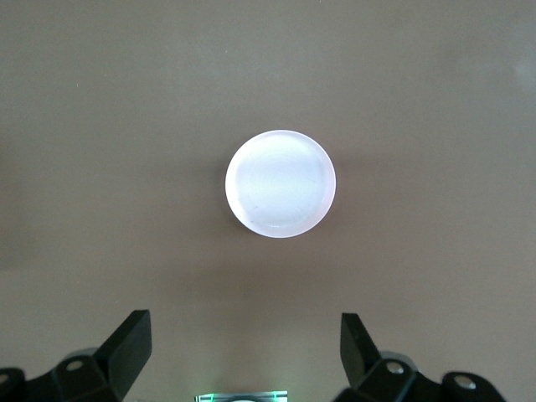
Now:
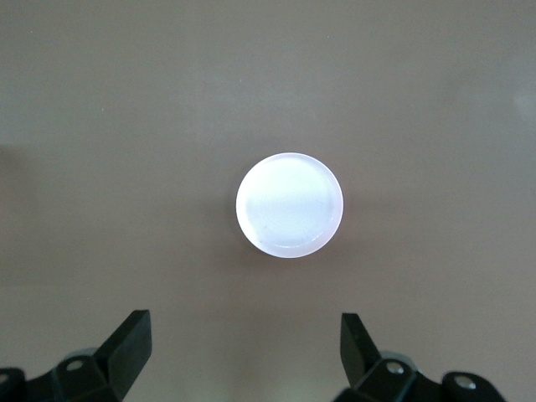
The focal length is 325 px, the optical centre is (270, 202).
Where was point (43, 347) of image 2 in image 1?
[36, 330]
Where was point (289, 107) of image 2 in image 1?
[279, 81]
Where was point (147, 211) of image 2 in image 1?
[133, 193]
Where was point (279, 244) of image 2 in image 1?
[271, 224]
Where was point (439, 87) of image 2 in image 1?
[437, 57]
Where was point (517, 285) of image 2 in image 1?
[506, 258]
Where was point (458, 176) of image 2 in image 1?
[453, 151]
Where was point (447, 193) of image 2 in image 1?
[442, 169]
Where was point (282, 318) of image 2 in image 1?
[275, 296]
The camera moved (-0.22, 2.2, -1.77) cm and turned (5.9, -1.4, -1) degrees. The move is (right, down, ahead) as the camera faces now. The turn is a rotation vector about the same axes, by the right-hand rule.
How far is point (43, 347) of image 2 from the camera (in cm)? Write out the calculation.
In image 1: (36, 330)
Lens distortion: small
Corrected for the turn = (36, 330) rotated by (-5.9, 1.4, 1) degrees = (35, 363)
Disparity in y = 363 − 347 = 16 px
Pixels from centre = 363 − 202 = 161 px
Depth = (focal length × move down − pixels from centre × move ahead) / disparity = (325 × 2.2 − 161 × (-1.77)) / 16 = (715 − (-284.97)) / 16 = 999.97 / 16 = 62.5 cm
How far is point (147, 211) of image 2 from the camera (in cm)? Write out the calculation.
In image 1: (133, 193)
Lens distortion: small
Corrected for the turn = (133, 193) rotated by (-5.9, 1.4, 1) degrees = (142, 224)
Disparity in y = 224 − 211 = 13 px
Pixels from centre = 224 − 202 = 22 px
Depth = (focal length × move down − pixels from centre × move ahead) / disparity = (325 × 2.2 − 22 × (-1.77)) / 13 = (715 − (-38.94)) / 13 = 753.94 / 13 = 58.0 cm
